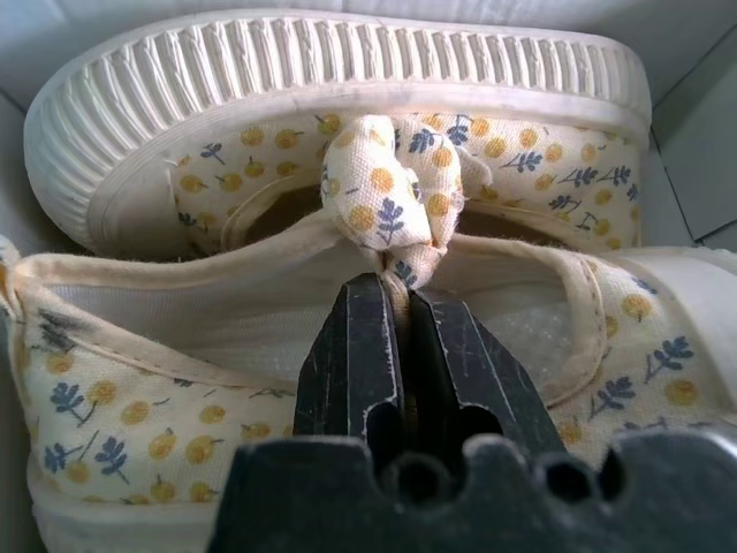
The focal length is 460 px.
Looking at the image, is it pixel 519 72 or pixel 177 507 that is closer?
pixel 177 507

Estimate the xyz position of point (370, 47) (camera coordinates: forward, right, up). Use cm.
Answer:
(11.4, 0.2, 5.8)

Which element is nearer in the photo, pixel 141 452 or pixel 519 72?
pixel 141 452

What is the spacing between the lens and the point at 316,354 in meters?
0.078

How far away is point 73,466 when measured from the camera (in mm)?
95

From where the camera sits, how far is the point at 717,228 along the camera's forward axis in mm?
174

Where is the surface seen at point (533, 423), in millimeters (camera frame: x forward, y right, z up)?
(63, 24, -20)

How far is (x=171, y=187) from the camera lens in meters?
0.123

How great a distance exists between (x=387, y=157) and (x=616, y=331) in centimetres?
6.2

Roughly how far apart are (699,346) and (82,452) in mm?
125

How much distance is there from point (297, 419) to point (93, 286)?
7.8 centimetres

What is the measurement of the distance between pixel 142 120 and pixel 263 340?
0.219 feet

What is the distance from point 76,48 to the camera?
12.0 centimetres

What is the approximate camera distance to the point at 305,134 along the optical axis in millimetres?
118

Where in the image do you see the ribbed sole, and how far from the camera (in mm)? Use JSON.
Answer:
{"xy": [346, 70], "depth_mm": 113}

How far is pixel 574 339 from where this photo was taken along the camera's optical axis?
9.3 cm

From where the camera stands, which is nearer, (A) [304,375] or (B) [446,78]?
(A) [304,375]

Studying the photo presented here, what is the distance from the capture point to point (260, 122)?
0.115m
